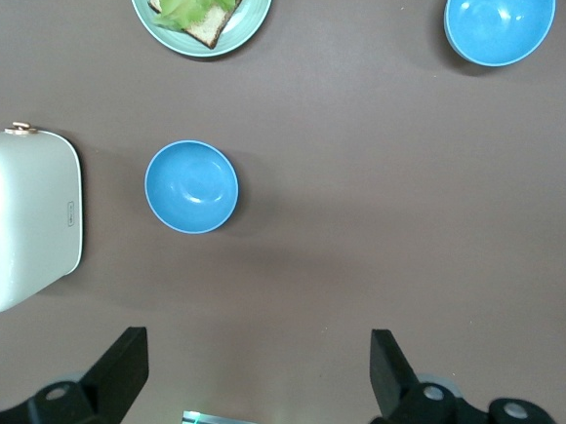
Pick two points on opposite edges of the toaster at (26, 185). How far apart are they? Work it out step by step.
Actual span ≈ 25.0 cm
Edges: (26, 123), (26, 298)
Span in pixels = 298 - 123 = 175 px
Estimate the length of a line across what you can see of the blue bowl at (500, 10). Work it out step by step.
Actual span ≈ 13.3 cm
Edges: (445, 11), (554, 11)
Span in pixels = 554 - 445 = 109 px
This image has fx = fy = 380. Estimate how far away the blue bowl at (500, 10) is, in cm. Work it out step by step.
Depth = focal length · actual span / span in pixels = 380 · 13.3 / 109 = 46.4 cm
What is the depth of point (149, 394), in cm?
67.6
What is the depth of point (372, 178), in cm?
57.6
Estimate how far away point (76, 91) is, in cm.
56.9
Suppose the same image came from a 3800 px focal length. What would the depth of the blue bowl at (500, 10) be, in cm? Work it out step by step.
Depth = focal length · actual span / span in pixels = 3800 · 13.3 / 109 = 463.7 cm
